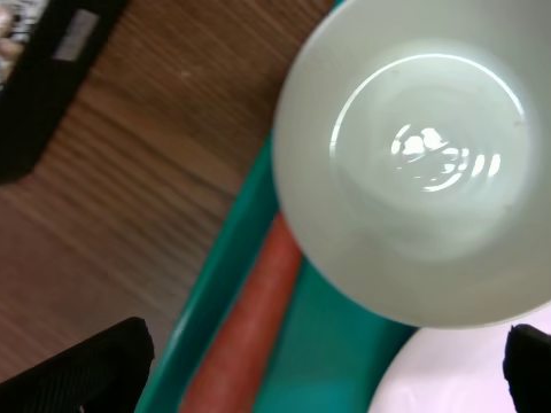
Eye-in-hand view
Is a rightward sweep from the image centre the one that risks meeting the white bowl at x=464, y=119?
yes

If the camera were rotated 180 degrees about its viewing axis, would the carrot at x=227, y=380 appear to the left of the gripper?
no

